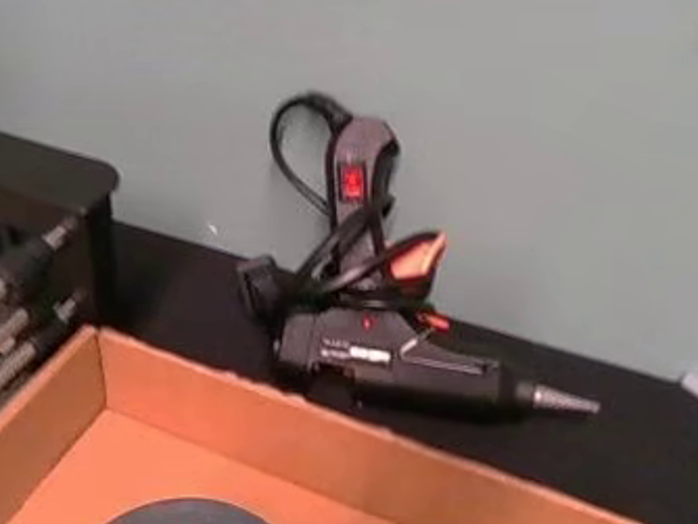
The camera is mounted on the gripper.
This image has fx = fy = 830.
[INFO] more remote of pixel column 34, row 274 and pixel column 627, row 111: pixel column 627, row 111
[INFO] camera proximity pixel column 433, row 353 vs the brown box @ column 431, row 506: the brown box @ column 431, row 506
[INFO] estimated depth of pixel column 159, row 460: 293 mm
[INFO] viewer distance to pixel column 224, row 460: 296 mm
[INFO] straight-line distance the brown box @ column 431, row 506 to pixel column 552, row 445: 72 mm
